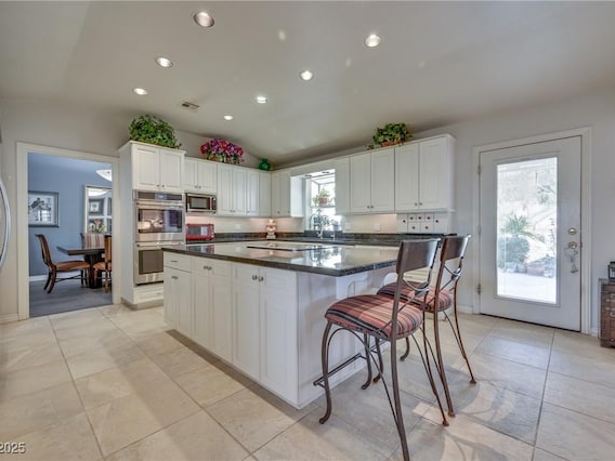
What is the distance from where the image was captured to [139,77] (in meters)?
3.18

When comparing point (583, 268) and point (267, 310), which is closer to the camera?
point (267, 310)

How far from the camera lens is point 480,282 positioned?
142 inches

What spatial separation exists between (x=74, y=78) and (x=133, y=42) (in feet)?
3.56

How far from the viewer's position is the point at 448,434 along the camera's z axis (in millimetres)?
1546

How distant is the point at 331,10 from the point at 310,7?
0.17 metres

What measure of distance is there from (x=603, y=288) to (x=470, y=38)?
249cm

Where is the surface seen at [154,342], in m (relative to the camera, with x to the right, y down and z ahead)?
(-1.45, 1.06, 2.80)

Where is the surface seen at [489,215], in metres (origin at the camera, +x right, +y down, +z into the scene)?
(2.21, -0.18, 3.53)

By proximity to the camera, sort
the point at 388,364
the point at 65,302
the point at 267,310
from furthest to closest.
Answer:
the point at 65,302 > the point at 388,364 > the point at 267,310

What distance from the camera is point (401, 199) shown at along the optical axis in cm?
397

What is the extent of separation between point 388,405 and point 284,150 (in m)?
4.53

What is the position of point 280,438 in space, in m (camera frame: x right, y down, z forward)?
(-0.14, 1.08, 1.52)

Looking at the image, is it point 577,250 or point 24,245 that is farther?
point 24,245

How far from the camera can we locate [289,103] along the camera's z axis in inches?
149

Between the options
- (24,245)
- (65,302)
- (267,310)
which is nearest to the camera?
(267,310)

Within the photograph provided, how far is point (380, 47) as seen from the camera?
8.56 ft

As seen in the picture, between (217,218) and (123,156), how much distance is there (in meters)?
1.73

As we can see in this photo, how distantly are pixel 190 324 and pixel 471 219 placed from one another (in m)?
3.42

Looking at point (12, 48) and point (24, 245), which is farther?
point (24, 245)

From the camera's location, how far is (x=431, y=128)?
156 inches

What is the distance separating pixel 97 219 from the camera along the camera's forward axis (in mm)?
7102

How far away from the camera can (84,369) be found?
7.52 ft
